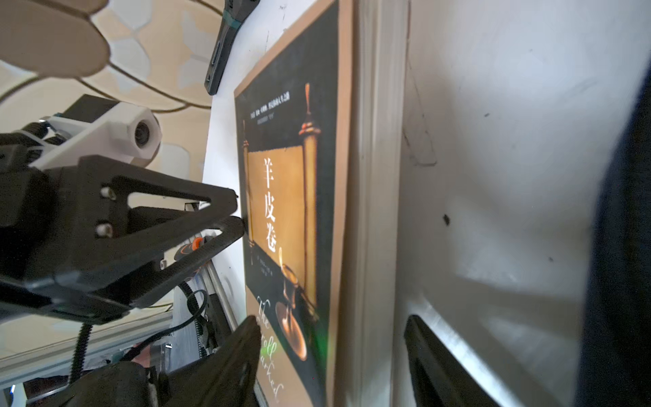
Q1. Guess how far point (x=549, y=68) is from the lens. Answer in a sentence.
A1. The depth is 78 mm.

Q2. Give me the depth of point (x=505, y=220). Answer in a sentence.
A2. The depth is 87 mm.

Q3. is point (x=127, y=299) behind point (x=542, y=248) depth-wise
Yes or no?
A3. Yes.

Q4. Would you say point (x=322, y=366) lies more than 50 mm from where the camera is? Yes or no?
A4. Yes.

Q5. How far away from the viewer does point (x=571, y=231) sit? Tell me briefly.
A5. Depth: 75 mm.

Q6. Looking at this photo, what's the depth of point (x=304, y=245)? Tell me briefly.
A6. Around 102 mm.

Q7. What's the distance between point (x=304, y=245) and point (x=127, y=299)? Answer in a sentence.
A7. It comes to 129 mm.

